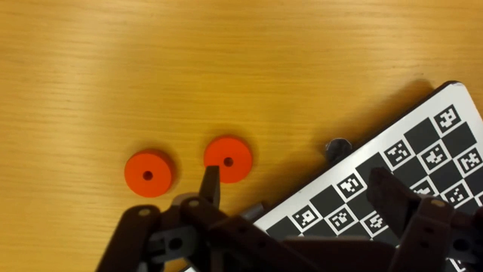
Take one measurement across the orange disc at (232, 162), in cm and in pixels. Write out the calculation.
Actual size ≈ 3.6 cm
Edges: (211, 142), (246, 175)
Size in the image = √((246 - 211)² + (175 - 142)²) = 48 px
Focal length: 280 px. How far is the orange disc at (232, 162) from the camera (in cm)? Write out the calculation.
Distance from the camera = focal length · actual size / size in the image = 280 · 3.6 / 48 = 21.0 cm
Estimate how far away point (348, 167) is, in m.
0.197
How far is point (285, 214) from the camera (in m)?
0.205
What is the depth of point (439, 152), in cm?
19.8
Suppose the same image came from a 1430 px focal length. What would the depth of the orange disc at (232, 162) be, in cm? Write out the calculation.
Distance from the camera = focal length · actual size / size in the image = 1430 · 3.6 / 48 = 107.2 cm
